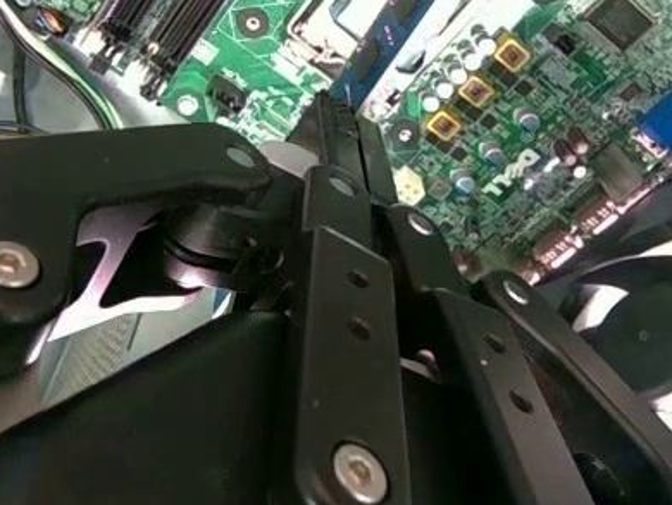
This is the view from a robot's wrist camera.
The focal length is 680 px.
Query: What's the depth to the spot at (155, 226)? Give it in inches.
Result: About 4.2 inches
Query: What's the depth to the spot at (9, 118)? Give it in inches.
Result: About 11.0 inches
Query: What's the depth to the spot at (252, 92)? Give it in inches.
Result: About 10.4 inches
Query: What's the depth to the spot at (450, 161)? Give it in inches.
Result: About 11.1 inches
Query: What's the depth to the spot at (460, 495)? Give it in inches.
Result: About 3.1 inches
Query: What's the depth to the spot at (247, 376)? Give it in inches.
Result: About 3.1 inches
